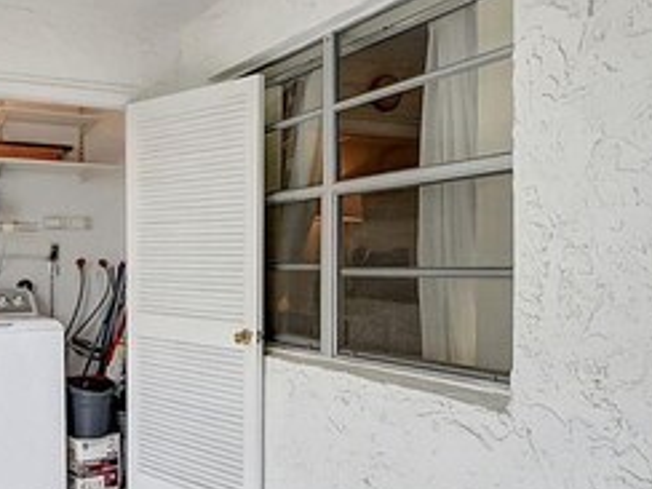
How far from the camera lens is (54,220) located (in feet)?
13.3

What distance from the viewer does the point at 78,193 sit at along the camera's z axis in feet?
13.7

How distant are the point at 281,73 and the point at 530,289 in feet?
5.24

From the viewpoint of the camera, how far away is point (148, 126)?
10.6ft

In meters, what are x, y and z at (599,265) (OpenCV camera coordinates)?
(0.59, 0.04, 1.73)

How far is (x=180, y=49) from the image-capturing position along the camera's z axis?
3.60m

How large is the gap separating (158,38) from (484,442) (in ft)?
8.24

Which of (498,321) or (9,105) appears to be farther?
(9,105)

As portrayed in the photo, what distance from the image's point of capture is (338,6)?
2.56 m

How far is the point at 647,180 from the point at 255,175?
1.57 m

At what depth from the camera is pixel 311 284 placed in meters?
2.89

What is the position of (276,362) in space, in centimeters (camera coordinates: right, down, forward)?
(-22, 46, 287)

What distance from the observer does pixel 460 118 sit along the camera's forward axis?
7.26ft

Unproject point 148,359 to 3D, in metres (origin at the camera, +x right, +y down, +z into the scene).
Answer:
(-0.85, 0.53, 3.30)

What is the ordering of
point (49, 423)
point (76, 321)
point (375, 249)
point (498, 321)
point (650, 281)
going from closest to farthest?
point (650, 281) < point (498, 321) < point (375, 249) < point (49, 423) < point (76, 321)

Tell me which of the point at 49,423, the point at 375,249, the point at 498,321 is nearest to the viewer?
the point at 498,321

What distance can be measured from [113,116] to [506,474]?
3.17 meters

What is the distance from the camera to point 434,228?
7.58ft

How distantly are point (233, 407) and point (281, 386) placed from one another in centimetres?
27

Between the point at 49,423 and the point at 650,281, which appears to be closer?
the point at 650,281

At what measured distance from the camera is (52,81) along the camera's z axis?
322 centimetres

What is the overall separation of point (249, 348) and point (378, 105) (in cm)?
108

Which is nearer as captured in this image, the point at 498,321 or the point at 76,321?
the point at 498,321
